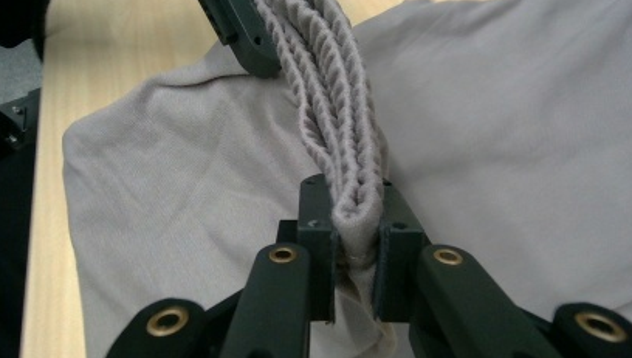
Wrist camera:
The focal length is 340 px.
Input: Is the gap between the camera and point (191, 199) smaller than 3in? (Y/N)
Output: N.
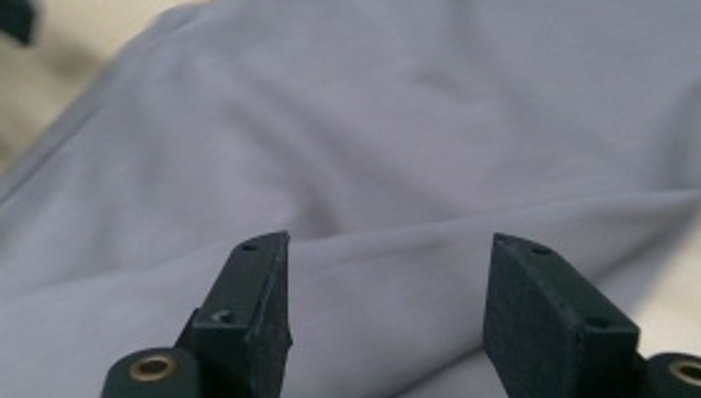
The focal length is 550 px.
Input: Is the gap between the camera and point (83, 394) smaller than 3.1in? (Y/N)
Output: N.
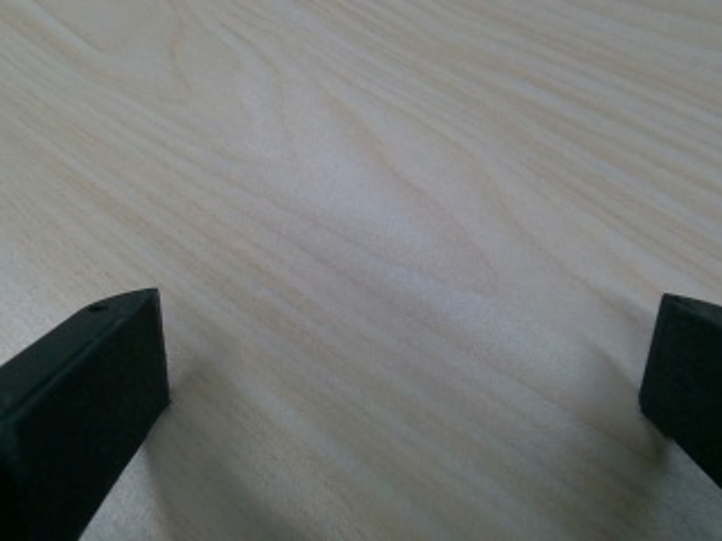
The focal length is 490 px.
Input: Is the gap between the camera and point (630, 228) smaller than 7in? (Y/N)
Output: Y.
